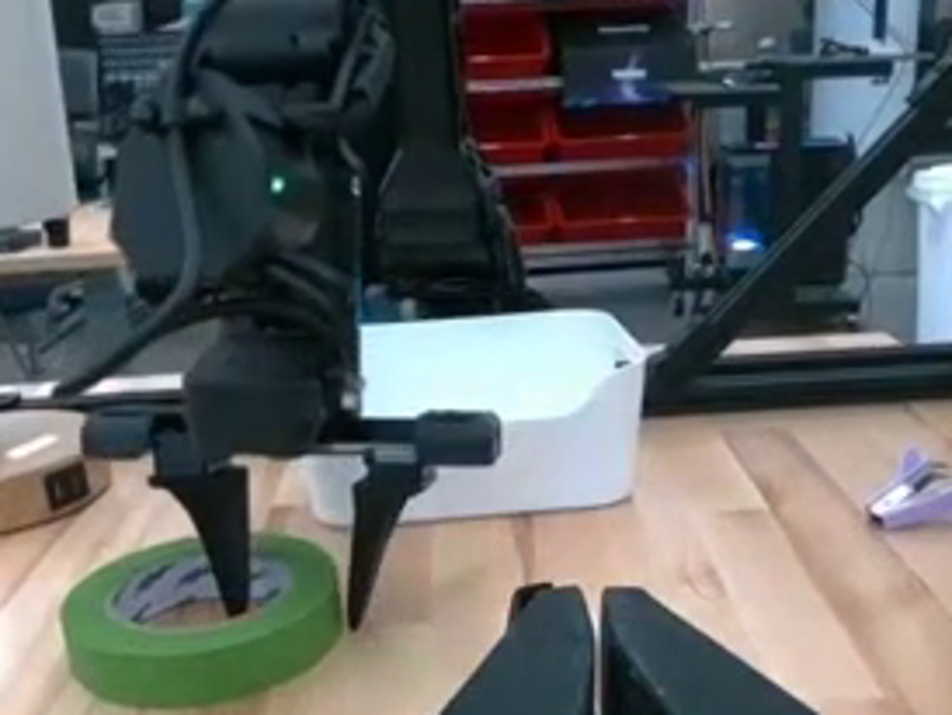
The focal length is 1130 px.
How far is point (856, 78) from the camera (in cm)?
383.2
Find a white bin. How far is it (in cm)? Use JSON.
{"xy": [939, 185], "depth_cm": 82.5}
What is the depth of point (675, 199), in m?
4.602
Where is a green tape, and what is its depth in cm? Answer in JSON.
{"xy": [144, 664], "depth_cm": 45.0}
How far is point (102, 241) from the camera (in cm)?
207.3
